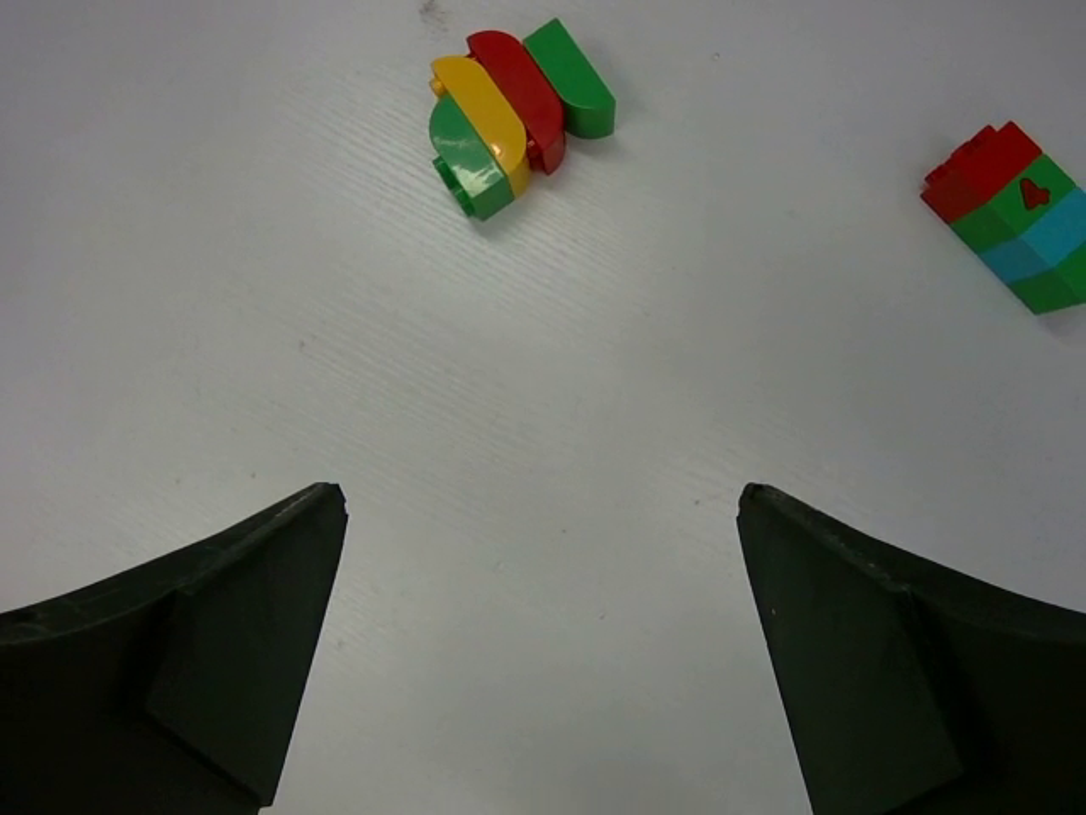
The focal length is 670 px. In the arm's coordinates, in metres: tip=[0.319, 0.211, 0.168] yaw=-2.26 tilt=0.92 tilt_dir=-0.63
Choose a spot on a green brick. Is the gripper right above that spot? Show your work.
Green brick: pixel (1005, 216)
Spot straight below the gripper: (568, 469)
Error right in the picture ≈ 0.184 m
Error up in the picture ≈ 0.106 m
Picture right, in the arm's axes = (cos(yaw), sin(yaw)) = (cos(-2.26), sin(-2.26)) = (-0.636, -0.772)
Picture up, in the arm's axes = (-sin(yaw), cos(yaw)) = (0.772, -0.636)
Move = error right * picture right + error up * picture up = 0.184 * (-0.636, -0.772) + 0.106 * (0.772, -0.636) = (-0.035, -0.209) m
Goal = tip + move = (0.319, 0.211) + (-0.035, -0.209) = (0.284, 0.002) m
Distance to move = sqrt((-0.035)^2 + (-0.209)^2) = 0.212 m
Lined up (within 0.02 m)? 0.212 >= 0.02, so no
